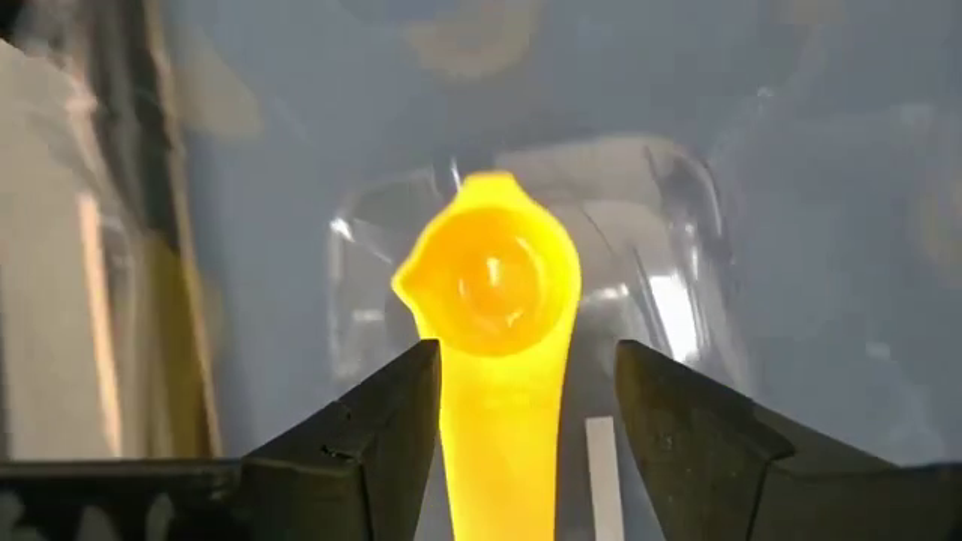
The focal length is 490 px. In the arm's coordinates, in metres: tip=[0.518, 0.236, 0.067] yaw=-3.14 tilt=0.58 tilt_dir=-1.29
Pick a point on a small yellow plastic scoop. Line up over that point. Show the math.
Small yellow plastic scoop: at (492, 301)
Where the gripper would land: (543, 365)
Gap right in the picture: about -0.018 m
Gap up in the picture: about 0.022 m
Picture right, in the arm's axes = (cos(yaw), sin(yaw)) = (cos(-3.14), sin(-3.14)) = (-1.000, -0.002)
Picture up, in the arm's axes = (-sin(yaw), cos(yaw)) = (0.002, -1.000)
Move = gap right * picture right + gap up * picture up = -0.018 * (-1.000, -0.002) + 0.022 * (0.002, -1.000) = (0.018, -0.022) m
Target = tip + move = (0.518, 0.236) + (0.018, -0.022) = (0.536, 0.214) m
Distance to move = sqrt(0.018^2 + (-0.022)^2) = 0.028 m
Lined up already (within 0.02 m)? 0.028 >= 0.02, so no
